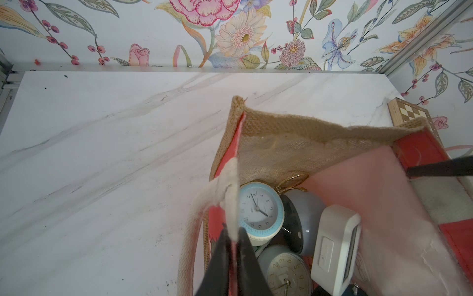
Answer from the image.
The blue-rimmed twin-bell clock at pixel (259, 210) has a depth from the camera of 25.0 cm.
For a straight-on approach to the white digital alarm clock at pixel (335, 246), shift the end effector 10.4 cm right and 7.7 cm down.
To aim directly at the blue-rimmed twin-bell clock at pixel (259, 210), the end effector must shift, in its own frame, down.
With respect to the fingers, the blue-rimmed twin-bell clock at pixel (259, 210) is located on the right.
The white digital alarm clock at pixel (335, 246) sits 17.1 cm from the camera.
